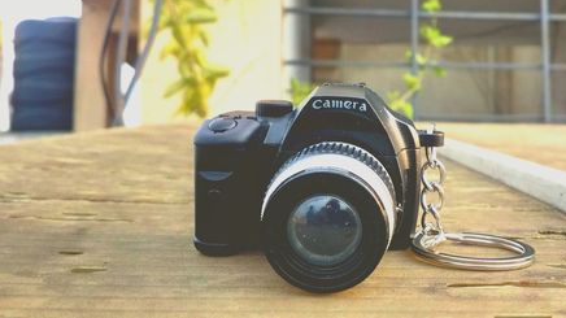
**Question:** I'd like to know the width of the camera lens at [329, 217]. [m]
**Answer:** roughly 0.025 m

**Question:** Need depth of the metal keychain ring at [477, 261] from the camera. [m]
**Answer:** Roughly 0.185 m.

**Question:** So how long's the metal keychain ring at [477, 261], in m?
**Answer:** Roughly 0.026 m.

